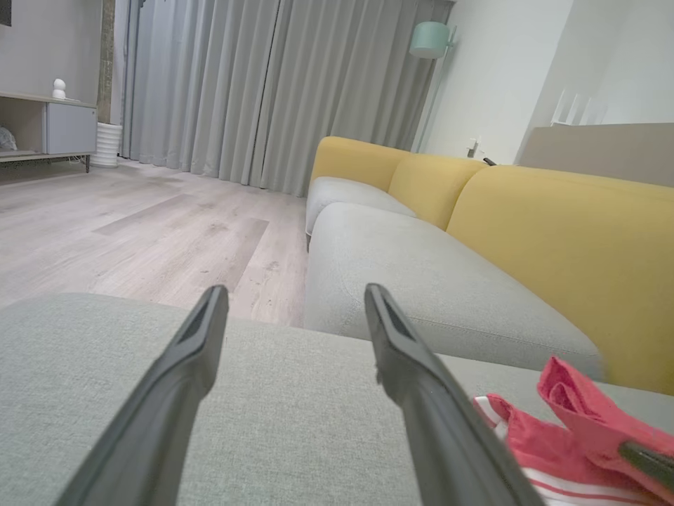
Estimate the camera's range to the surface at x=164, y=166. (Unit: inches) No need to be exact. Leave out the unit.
135
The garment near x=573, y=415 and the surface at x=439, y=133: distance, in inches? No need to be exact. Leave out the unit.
117
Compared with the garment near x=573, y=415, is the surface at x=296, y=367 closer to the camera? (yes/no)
No
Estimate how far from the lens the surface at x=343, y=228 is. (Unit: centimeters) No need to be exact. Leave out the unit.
112
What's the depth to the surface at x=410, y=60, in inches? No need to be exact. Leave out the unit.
134
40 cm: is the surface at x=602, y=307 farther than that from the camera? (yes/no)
Yes
